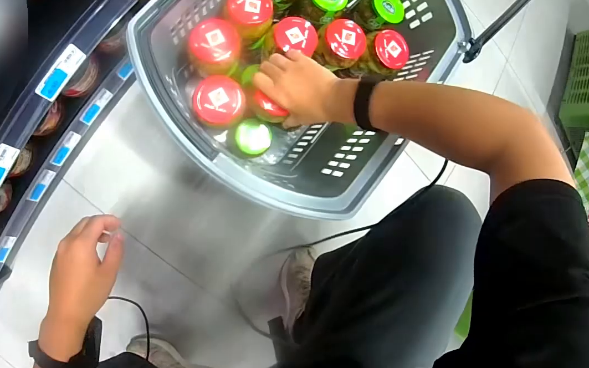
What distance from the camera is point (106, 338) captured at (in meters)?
0.698

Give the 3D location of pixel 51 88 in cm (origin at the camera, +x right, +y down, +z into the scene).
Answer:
(-31.3, -13.2, 35.0)

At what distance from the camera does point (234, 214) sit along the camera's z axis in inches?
31.08

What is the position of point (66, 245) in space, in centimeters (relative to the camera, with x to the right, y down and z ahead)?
(-24.5, 6.7, 30.3)

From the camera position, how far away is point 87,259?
0.988 feet

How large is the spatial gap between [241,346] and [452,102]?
767mm

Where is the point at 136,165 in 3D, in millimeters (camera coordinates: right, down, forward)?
(-351, -45, 700)

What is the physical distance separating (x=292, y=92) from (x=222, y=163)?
0.471 feet

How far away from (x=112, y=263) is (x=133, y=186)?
411mm

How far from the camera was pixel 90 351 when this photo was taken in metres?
0.310

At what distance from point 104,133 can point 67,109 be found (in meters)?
0.188

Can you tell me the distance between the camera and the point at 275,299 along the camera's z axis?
2.659 ft

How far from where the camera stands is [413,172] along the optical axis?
92.1 cm

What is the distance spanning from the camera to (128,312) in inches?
27.71

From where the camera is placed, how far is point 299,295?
2.518ft

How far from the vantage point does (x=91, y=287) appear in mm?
295

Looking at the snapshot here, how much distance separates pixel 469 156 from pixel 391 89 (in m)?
0.117
